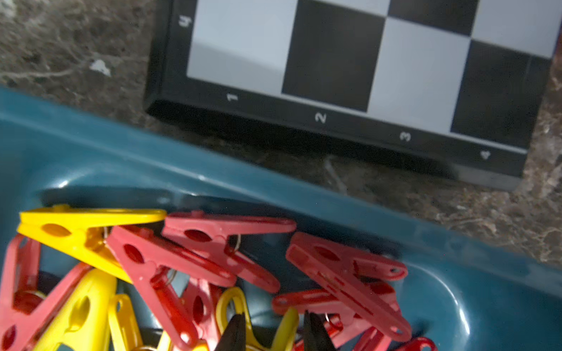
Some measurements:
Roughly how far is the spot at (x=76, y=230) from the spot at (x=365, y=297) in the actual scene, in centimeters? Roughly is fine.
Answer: 12 centimeters.
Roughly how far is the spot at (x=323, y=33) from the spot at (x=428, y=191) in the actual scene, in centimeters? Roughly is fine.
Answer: 9 centimeters.
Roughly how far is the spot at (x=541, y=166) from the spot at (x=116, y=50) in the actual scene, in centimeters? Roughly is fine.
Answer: 21 centimeters.
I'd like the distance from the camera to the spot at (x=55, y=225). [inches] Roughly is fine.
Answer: 4 inches.
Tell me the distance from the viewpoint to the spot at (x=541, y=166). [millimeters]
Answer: 127 millimeters.
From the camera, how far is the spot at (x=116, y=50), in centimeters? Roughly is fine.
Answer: 11 centimeters.
